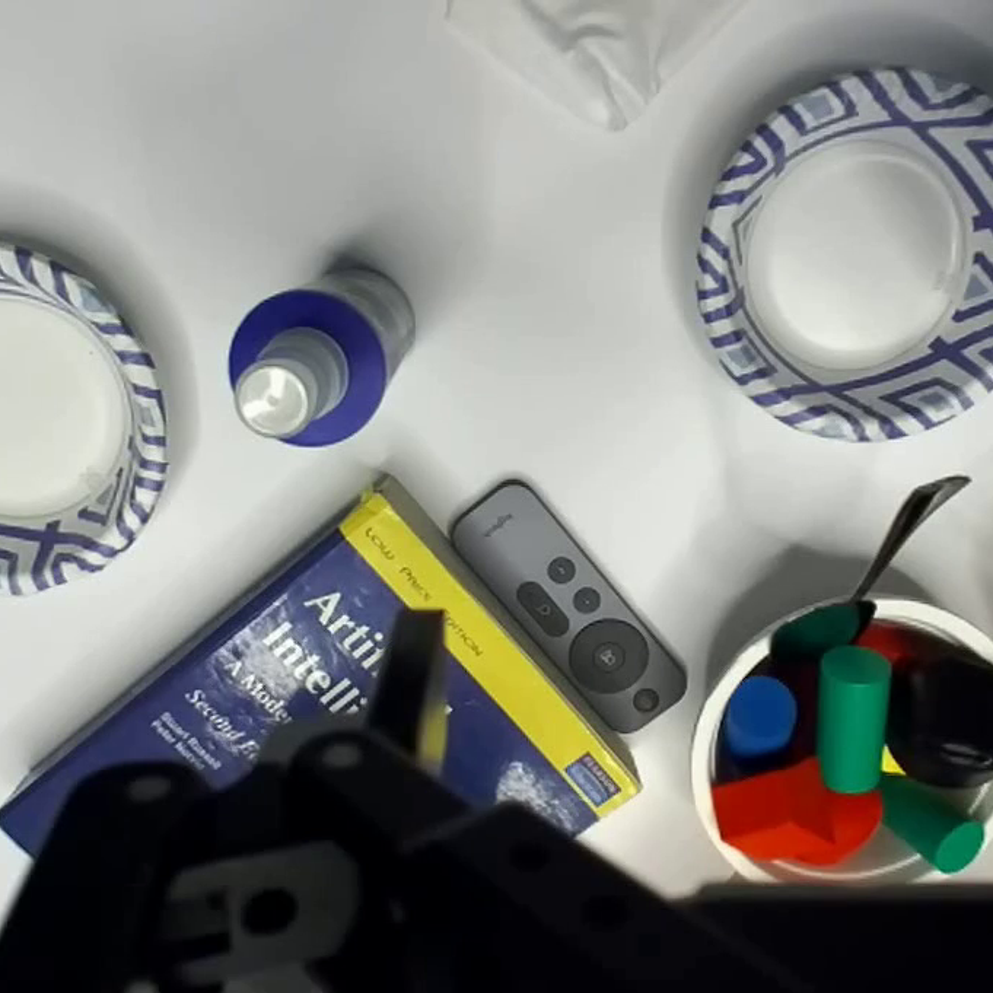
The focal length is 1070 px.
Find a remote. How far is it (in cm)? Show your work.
Position in the image: (511, 537)
Edges: (479, 502), (659, 712)
Size in the image = √((659 - 479)² + (712 - 502)²) = 277 px
True size ≈ 13.9 cm
Depth = focal length · true size / size in the image = 1070 · 13.9 / 277 = 53.7 cm
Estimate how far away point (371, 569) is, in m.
0.46
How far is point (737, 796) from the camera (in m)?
0.48
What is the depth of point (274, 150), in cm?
45.3
